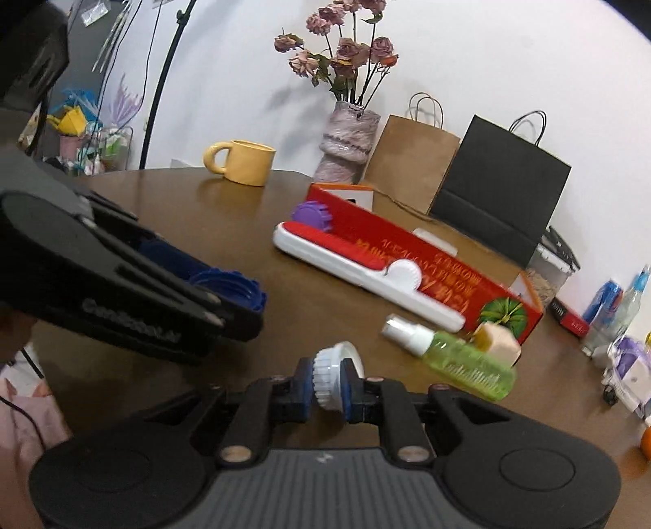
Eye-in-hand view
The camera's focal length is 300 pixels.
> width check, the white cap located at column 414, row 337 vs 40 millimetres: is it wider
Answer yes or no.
No.
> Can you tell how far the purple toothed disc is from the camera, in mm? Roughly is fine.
364
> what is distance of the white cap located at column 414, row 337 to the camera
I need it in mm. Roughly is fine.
245
